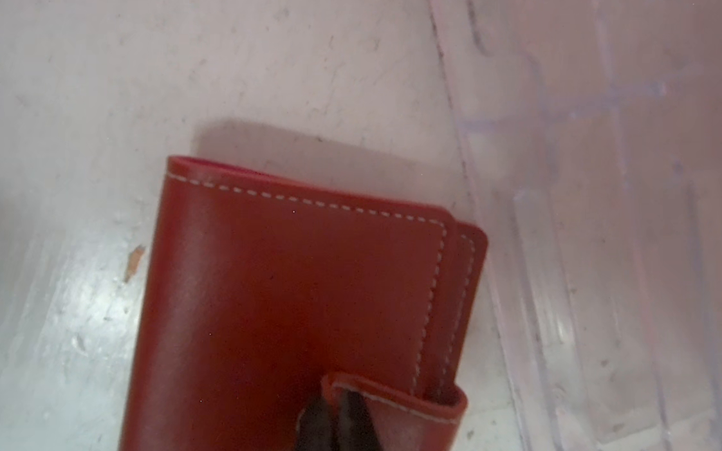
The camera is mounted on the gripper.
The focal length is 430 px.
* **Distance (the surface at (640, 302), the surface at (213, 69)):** 13.3 cm
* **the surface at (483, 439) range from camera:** 13.6 cm
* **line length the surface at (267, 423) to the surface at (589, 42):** 12.2 cm
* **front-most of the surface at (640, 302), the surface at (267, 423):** the surface at (267, 423)
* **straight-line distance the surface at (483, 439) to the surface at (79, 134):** 13.4 cm
